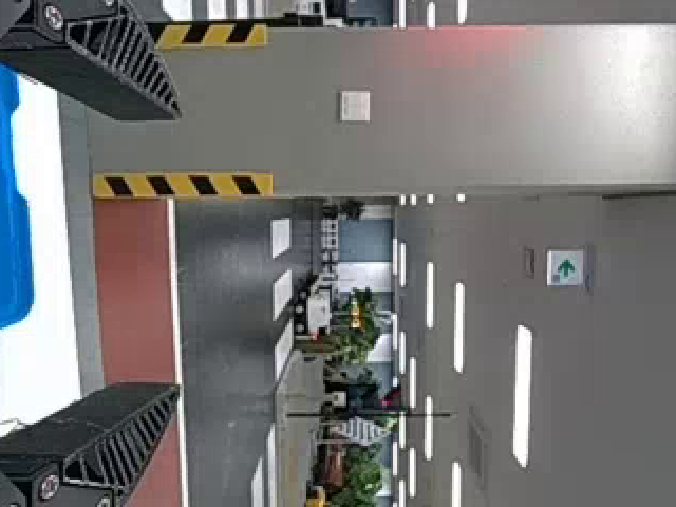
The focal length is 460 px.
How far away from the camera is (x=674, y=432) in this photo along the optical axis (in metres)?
2.132

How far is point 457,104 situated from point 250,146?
897 millimetres

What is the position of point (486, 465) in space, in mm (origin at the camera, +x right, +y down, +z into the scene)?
(1690, 2413, 5124)

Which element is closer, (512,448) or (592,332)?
(592,332)

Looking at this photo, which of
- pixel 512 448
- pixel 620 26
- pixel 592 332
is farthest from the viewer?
pixel 512 448

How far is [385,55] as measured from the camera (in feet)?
6.278

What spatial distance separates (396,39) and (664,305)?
181.7 cm

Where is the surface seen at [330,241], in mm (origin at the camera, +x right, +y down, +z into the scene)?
(-195, -318, 12570)

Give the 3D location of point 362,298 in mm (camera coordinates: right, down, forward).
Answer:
(542, 1007, 10134)

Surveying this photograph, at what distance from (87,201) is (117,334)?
770 millimetres

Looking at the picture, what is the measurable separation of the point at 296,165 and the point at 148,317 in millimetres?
1444

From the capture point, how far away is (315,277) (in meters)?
12.049

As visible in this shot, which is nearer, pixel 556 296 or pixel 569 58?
pixel 569 58

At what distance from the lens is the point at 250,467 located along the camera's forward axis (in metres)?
5.196

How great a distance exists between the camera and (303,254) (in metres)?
10.276

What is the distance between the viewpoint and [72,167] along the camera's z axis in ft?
6.231

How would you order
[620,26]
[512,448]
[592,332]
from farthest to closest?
[512,448] → [592,332] → [620,26]

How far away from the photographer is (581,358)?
9.889ft

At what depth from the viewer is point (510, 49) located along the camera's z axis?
74.67 inches

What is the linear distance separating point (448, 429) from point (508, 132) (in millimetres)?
5800

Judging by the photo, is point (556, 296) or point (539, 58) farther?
point (556, 296)

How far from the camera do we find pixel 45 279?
0.636m

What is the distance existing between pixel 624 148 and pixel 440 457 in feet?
21.028
